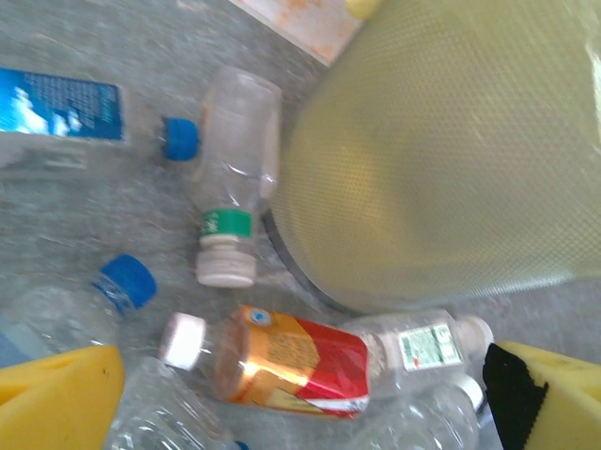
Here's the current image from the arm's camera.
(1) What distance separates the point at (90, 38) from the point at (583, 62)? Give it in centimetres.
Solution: Estimated: 33.1 centimetres.
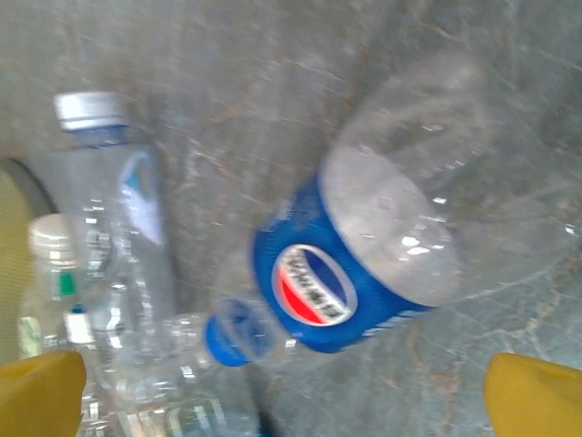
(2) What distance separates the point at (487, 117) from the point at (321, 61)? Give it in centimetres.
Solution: Estimated: 7.0 centimetres.
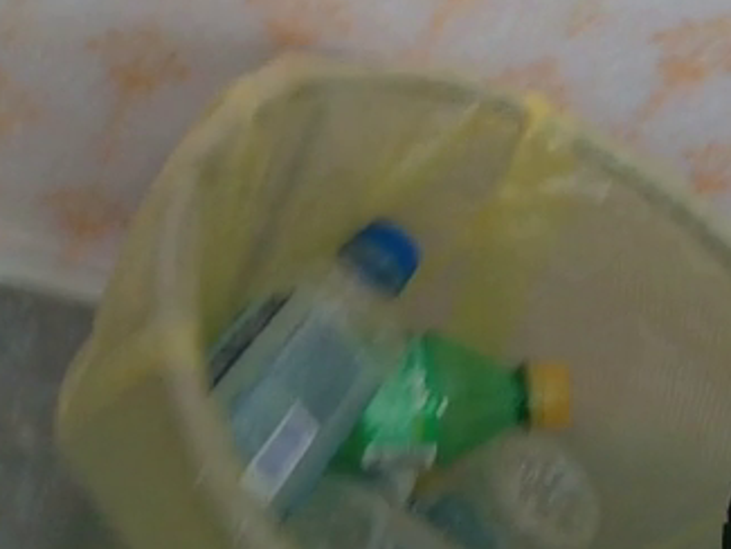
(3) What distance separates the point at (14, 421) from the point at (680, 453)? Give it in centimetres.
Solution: Estimated: 34.0 centimetres.
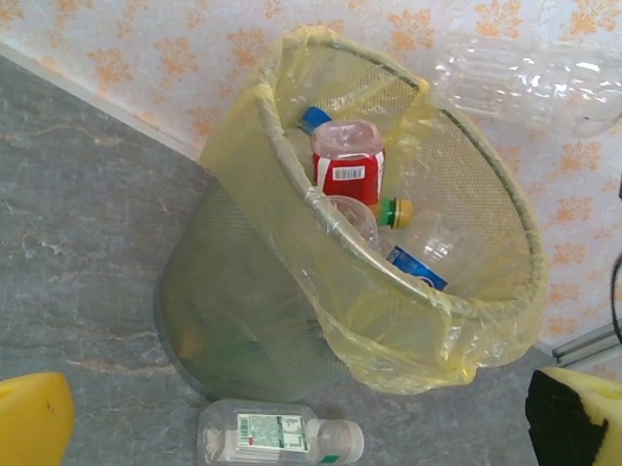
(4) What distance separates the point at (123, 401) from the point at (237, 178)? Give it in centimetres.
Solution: Estimated: 24.4 centimetres.
